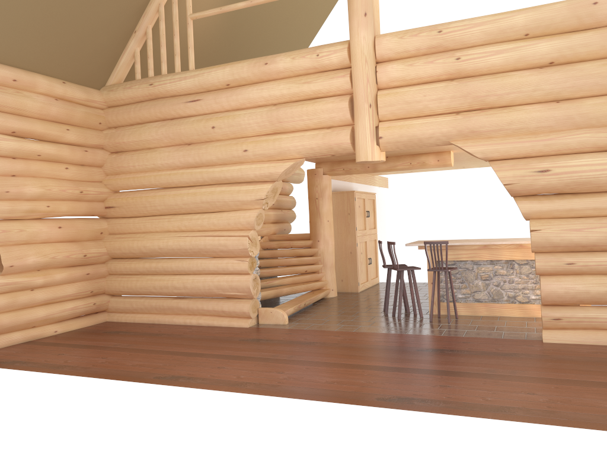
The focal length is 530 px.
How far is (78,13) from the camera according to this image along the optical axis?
8.63m

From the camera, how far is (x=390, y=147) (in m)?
7.86

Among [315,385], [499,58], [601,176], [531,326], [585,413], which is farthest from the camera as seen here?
[531,326]

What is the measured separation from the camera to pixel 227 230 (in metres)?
9.13

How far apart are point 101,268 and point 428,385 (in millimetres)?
6854

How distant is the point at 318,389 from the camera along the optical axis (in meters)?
5.41

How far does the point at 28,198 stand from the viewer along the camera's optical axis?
854 cm

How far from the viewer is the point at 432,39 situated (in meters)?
7.53

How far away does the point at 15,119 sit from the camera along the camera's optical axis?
8.25m

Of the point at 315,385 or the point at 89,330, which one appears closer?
the point at 315,385

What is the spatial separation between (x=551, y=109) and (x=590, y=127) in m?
0.54

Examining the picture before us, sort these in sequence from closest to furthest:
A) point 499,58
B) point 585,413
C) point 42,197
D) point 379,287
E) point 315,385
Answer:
point 585,413 → point 315,385 → point 499,58 → point 42,197 → point 379,287

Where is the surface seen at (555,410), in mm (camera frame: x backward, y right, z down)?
(-4569, 2187, 1589)

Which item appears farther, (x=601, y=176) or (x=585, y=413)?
(x=601, y=176)

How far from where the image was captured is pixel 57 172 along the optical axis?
29.7ft

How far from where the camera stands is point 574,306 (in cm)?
695

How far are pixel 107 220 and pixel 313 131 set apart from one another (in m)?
4.57

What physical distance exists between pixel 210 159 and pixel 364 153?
2797 mm

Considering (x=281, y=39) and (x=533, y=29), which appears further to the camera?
(x=281, y=39)

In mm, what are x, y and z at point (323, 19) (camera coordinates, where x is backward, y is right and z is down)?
(-14493, 548, -5728)

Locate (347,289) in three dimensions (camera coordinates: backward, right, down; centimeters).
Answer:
(-1250, 104, 147)

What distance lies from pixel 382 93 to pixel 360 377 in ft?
13.8

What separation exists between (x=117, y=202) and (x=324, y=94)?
446 centimetres
